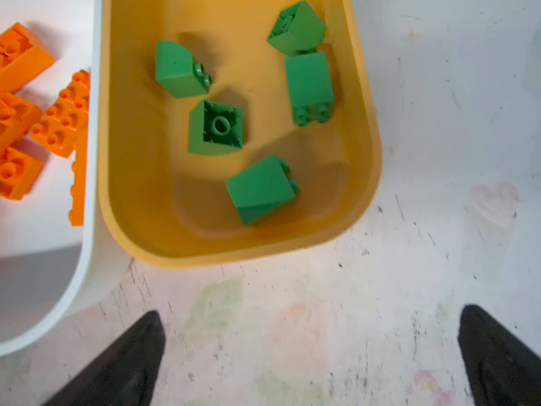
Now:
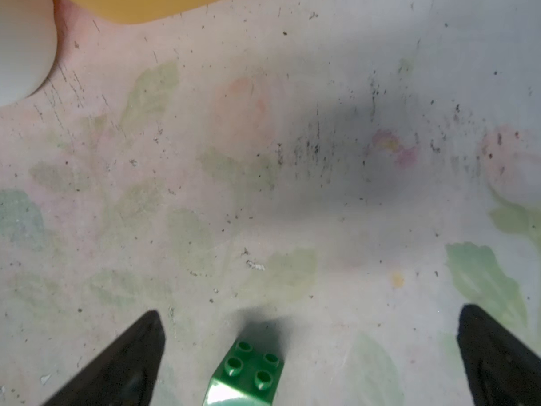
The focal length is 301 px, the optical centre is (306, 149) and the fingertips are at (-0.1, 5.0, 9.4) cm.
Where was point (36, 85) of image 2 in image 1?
[109, 291]
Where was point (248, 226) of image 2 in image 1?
out of view
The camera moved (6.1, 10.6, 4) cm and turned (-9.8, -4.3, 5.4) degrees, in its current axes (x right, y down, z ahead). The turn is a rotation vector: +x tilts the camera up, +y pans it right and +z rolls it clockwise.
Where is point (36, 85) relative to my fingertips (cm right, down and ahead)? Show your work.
In image 1: (109, 291)
Lens distortion: small, but non-square pixels can throw off triangulation
Estimated depth: about 19.5 cm
Right of the camera: about -17.6 cm
Down from the camera: about -3.9 cm
From the fingertips = (right, down, depth) - fingertips = (-17.6, -3.9, 19.5) - (-0.1, 5.0, 9.4) = (-17.5, -8.9, 10.1) cm
Would closing now pinch that exact spot? no
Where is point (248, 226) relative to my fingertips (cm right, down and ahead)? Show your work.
In image 1: out of view, so can't triangulate
Estimated depth: about 18.2 cm
Right of the camera: about -3.5 cm
Down from the camera: about 4.4 cm
From the fingertips = (right, down, depth) - fingertips = (-3.5, 4.4, 18.2) - (-0.1, 5.0, 9.4) = (-3.4, -0.6, 8.8) cm
Would closing now pinch that exact spot? no
